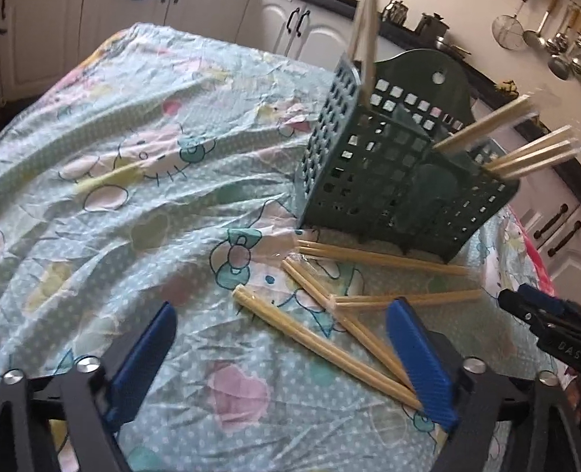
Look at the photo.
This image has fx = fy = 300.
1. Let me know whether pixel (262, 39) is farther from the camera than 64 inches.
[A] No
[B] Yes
[A] No
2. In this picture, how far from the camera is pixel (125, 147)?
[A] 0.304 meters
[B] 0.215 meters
[B] 0.215 meters
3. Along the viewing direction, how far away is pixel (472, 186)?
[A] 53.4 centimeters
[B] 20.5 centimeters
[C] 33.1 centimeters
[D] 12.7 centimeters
[B] 20.5 centimeters
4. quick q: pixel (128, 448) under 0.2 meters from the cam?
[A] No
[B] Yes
[B] Yes
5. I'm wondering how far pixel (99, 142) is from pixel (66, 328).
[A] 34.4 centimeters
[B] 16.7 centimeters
[B] 16.7 centimeters
